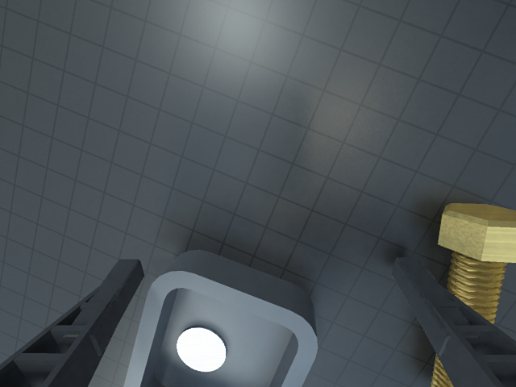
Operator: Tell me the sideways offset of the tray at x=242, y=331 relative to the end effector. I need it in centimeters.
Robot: left 1.1 cm
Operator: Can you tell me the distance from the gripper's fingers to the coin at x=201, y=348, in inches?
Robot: about 2.4 in
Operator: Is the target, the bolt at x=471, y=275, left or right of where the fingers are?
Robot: right
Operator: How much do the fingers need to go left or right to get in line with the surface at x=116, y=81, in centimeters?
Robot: left 6.5 cm
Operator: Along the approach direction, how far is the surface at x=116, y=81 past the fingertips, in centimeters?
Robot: about 3.7 cm
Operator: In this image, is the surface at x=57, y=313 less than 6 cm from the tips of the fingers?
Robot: no
